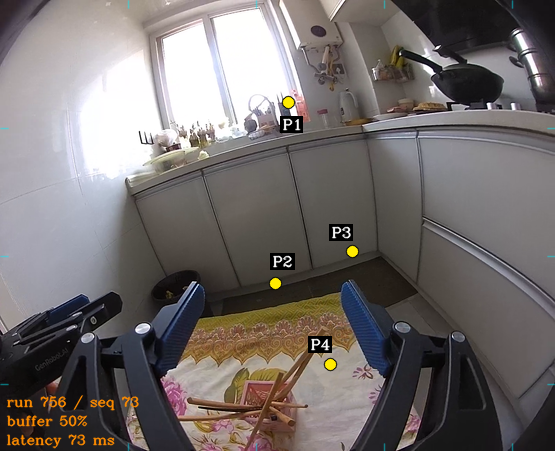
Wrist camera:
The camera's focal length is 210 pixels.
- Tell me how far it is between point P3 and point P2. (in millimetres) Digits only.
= 466
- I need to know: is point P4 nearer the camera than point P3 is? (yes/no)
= Yes
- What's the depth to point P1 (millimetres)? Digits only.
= 1331
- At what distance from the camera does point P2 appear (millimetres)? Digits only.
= 1181
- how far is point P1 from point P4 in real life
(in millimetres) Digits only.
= 1523
